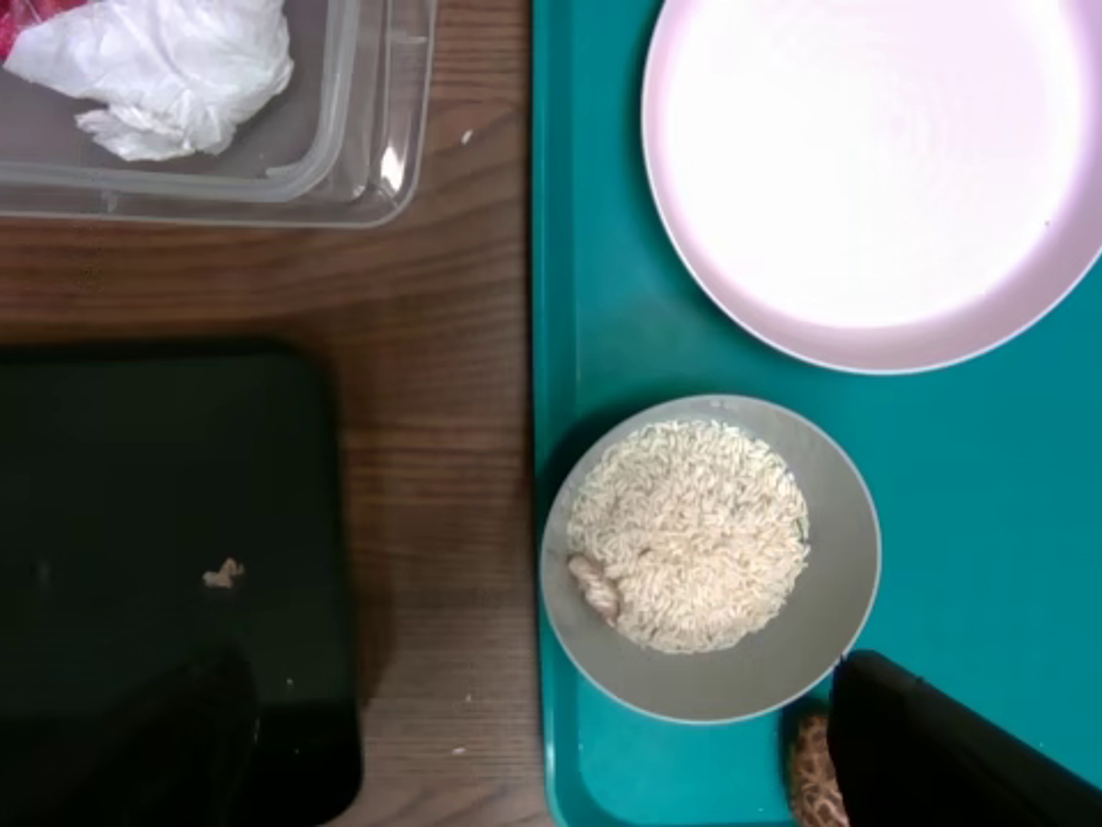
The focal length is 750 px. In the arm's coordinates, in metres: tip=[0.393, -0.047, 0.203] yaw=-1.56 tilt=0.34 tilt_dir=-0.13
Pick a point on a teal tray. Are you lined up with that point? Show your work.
Teal tray: at (1020, 449)
Going straight down, the gripper lands at: (519, 436)
Gap right in the image: about 0.209 m
Gap up in the image: about -0.003 m
Image right, in the arm's axes = (cos(yaw), sin(yaw)) = (cos(-1.56), sin(-1.56)) = (0.011, -1.000)
Image up, in the arm's axes = (-sin(yaw), cos(yaw)) = (1.000, 0.011)
Move = gap right * image right + gap up * image up = 0.209 * (0.011, -1.000) + (-0.003) * (1.000, 0.011) = (-0.001, -0.209) m
Goal = tip + move = (0.393, -0.047) + (-0.001, -0.209) = (0.392, -0.256) m
Distance to move = sqrt((-0.001)^2 + (-0.209)^2) = 0.209 m
Lined up (within 0.02 m)? 0.209 >= 0.02, so no
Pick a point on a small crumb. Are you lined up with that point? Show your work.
Small crumb: at (219, 577)
Going straight down, the gripper lands at: (519, 436)
Gap right in the image: about -0.120 m
Gap up in the image: about -0.057 m
Image right, in the arm's axes = (cos(yaw), sin(yaw)) = (cos(-1.56), sin(-1.56)) = (0.011, -1.000)
Image up, in the arm's axes = (-sin(yaw), cos(yaw)) = (1.000, 0.011)
Move = gap right * image right + gap up * image up = -0.120 * (0.011, -1.000) + (-0.057) * (1.000, 0.011) = (-0.058, 0.119) m
Goal = tip + move = (0.393, -0.047) + (-0.058, 0.119) = (0.335, 0.072) m
Distance to move = sqrt((-0.058)^2 + 0.119^2) = 0.132 m
Lined up (within 0.02 m)? 0.132 >= 0.02, so no
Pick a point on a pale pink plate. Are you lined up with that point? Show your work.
Pale pink plate: at (898, 141)
Going straight down, the gripper lands at: (519, 436)
Gap right in the image: about 0.145 m
Gap up in the image: about 0.117 m
Image right, in the arm's axes = (cos(yaw), sin(yaw)) = (cos(-1.56), sin(-1.56)) = (0.011, -1.000)
Image up, in the arm's axes = (-sin(yaw), cos(yaw)) = (1.000, 0.011)
Move = gap right * image right + gap up * image up = 0.145 * (0.011, -1.000) + 0.117 * (1.000, 0.011) = (0.119, -0.144) m
Goal = tip + move = (0.393, -0.047) + (0.119, -0.144) = (0.512, -0.191) m
Distance to move = sqrt(0.119^2 + (-0.144)^2) = 0.187 m
Lined up (within 0.02 m)? 0.187 >= 0.02, so no
